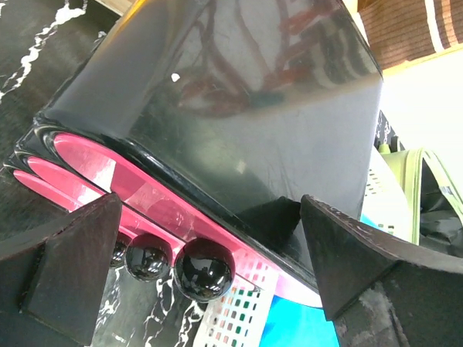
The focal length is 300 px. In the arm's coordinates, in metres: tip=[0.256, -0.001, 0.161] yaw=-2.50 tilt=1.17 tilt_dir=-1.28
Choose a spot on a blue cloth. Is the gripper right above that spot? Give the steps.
Blue cloth: at (294, 324)
Where the gripper would land: (212, 203)
Error right in the picture: about 0.146 m
Error up in the picture: about -0.099 m
Picture right, in the arm's axes = (cos(yaw), sin(yaw)) = (cos(-2.50), sin(-2.50)) = (-0.801, -0.598)
Picture up, in the arm's axes = (-sin(yaw), cos(yaw)) = (0.598, -0.801)
Move = error right * picture right + error up * picture up = 0.146 * (-0.801, -0.598) + (-0.099) * (0.598, -0.801) = (-0.176, -0.008) m
Target = tip + move = (0.256, -0.001) + (-0.176, -0.008) = (0.080, -0.009) m
Length of the move = sqrt((-0.176)^2 + (-0.008)^2) = 0.176 m
Lined up (within 0.02 m)? 0.176 >= 0.02, so no
